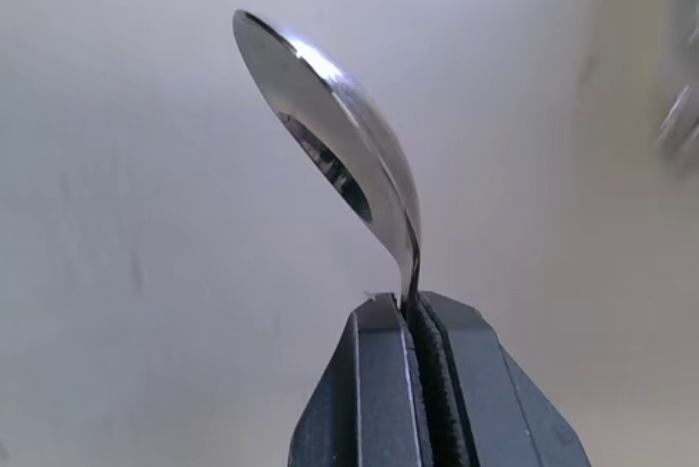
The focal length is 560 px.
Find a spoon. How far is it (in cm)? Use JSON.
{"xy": [336, 136], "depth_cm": 8.7}
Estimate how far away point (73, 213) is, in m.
0.145
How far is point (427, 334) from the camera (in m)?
0.080
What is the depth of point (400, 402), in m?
0.066
